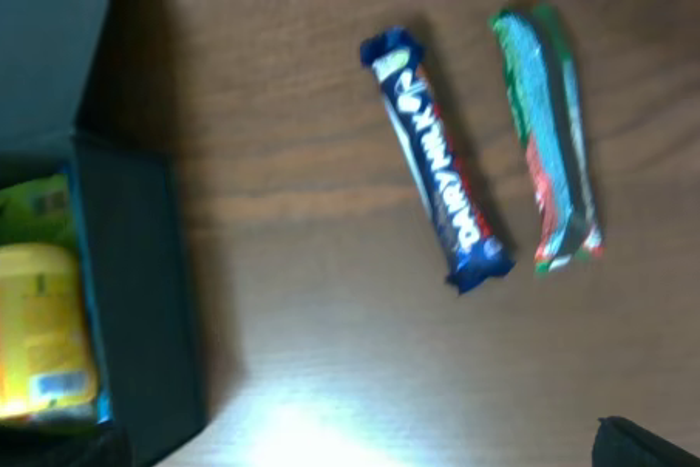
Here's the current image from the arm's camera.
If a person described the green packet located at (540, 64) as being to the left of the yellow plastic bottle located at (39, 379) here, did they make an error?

yes

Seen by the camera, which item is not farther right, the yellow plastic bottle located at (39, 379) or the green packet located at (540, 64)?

the yellow plastic bottle

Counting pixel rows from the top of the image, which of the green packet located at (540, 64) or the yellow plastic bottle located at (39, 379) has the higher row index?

the yellow plastic bottle

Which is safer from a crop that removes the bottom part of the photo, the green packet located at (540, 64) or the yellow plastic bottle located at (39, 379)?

the green packet

